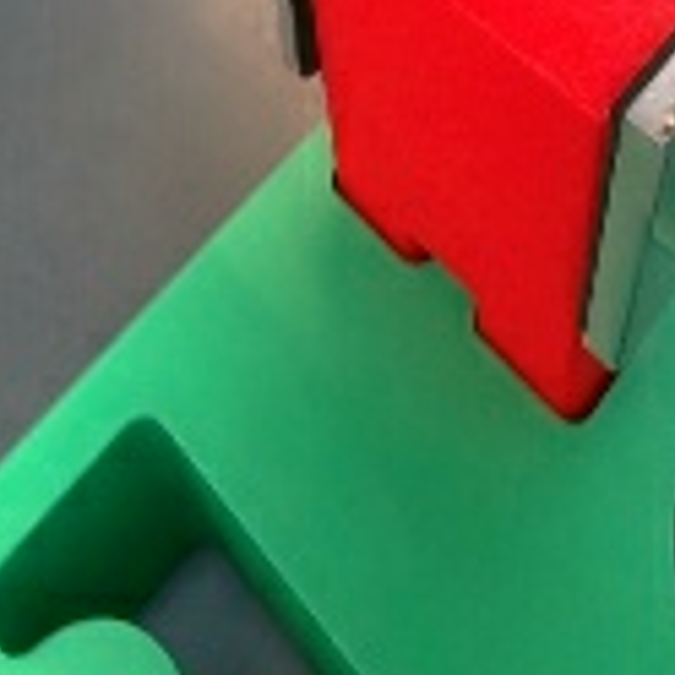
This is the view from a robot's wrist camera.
[INFO] point column 416, row 84 camera distance: 13.8 cm
[INFO] point column 111, row 427 camera distance: 16.3 cm
[INFO] point column 100, row 563 camera distance: 17.6 cm
[INFO] point column 470, row 133 camera distance: 13.3 cm
[INFO] point column 182, row 557 camera distance: 20.0 cm
[INFO] point column 427, row 13 camera distance: 12.6 cm
[INFO] point column 519, row 176 range from camera: 12.8 cm
